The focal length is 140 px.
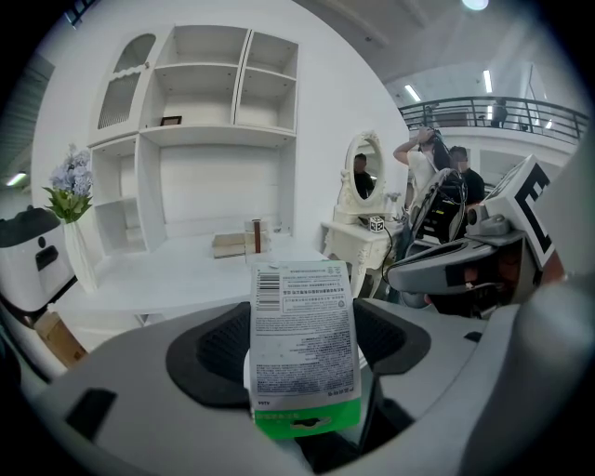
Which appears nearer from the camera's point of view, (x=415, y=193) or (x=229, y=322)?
(x=229, y=322)

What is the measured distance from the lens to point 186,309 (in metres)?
0.246

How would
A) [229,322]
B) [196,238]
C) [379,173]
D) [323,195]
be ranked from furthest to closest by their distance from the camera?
[379,173], [323,195], [196,238], [229,322]

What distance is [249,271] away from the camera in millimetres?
404

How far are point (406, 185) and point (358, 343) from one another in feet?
7.713

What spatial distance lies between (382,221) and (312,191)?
519 millimetres

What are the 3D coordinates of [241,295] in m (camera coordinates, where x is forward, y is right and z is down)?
(0.306, -0.136, 0.141)

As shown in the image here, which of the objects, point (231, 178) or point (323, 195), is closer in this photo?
point (231, 178)

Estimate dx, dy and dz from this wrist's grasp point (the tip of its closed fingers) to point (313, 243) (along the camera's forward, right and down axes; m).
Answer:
(1.017, 0.115, 0.004)

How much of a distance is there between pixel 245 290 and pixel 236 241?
24.3cm

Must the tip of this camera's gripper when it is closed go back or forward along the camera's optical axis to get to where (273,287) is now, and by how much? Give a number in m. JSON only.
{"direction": "back", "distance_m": 0.024}

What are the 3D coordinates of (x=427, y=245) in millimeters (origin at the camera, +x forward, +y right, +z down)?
(664, 764, 59)

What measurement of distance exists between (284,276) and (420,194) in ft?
3.425

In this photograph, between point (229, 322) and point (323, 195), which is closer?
point (229, 322)

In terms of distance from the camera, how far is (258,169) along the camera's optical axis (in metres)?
0.763

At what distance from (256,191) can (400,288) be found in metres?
0.828

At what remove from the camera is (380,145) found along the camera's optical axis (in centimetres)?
111.4

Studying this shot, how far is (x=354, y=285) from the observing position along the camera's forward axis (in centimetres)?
85.5

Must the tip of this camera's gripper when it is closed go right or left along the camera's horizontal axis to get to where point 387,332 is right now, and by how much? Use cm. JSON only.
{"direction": "right", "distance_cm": 3.5}

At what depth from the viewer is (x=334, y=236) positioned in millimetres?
1024

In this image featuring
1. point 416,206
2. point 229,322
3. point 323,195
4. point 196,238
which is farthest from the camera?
point 323,195

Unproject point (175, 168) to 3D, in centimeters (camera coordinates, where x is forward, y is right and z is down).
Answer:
(55.0, -64.1, -35.0)

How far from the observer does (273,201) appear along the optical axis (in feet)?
2.829

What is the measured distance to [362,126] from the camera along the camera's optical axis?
3.355 ft

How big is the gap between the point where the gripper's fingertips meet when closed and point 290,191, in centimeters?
66.0

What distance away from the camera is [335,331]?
7.7cm

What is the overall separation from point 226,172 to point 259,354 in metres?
0.835
